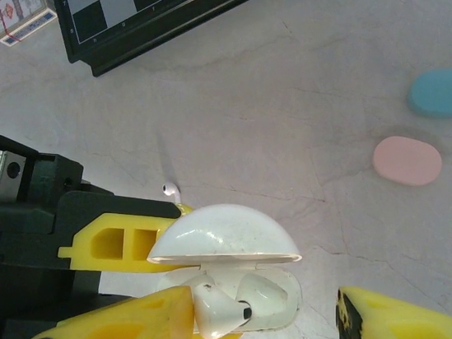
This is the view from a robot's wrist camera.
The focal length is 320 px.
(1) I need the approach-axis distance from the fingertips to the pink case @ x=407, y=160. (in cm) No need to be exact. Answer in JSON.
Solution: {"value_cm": 21}
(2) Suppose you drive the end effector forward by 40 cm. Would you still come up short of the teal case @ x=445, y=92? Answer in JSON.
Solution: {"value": false}
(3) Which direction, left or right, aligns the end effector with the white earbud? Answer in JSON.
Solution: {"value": "left"}
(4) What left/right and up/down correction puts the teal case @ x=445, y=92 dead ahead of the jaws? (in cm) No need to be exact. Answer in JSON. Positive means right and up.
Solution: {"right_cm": 17, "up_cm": 2}
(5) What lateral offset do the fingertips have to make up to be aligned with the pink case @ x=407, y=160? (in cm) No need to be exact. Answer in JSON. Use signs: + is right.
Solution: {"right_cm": 13}
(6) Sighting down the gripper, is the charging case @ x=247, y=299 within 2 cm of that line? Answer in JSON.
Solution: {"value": true}
